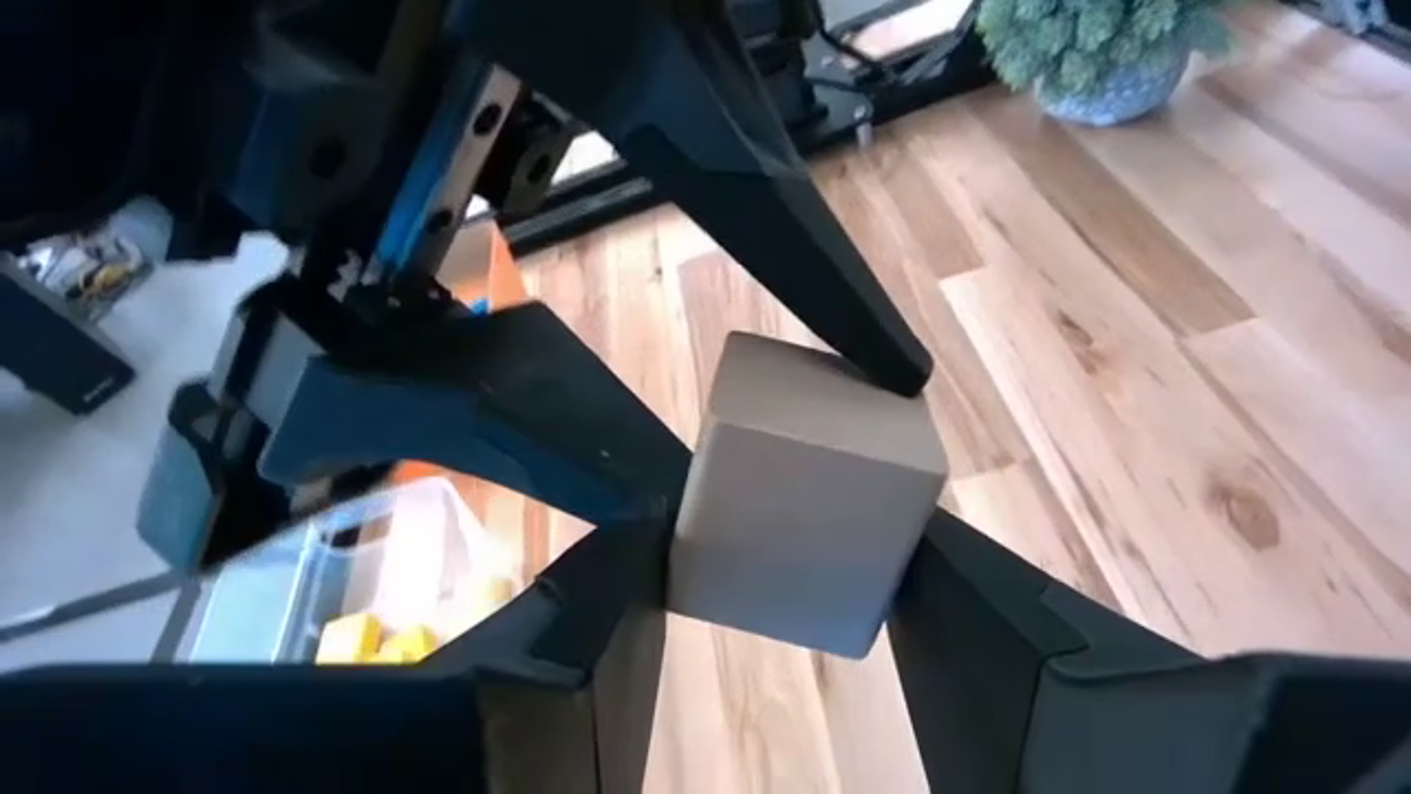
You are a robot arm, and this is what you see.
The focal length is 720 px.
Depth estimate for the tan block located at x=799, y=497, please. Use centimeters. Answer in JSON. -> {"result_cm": 8.9}
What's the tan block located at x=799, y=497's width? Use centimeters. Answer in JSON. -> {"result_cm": 3.0}
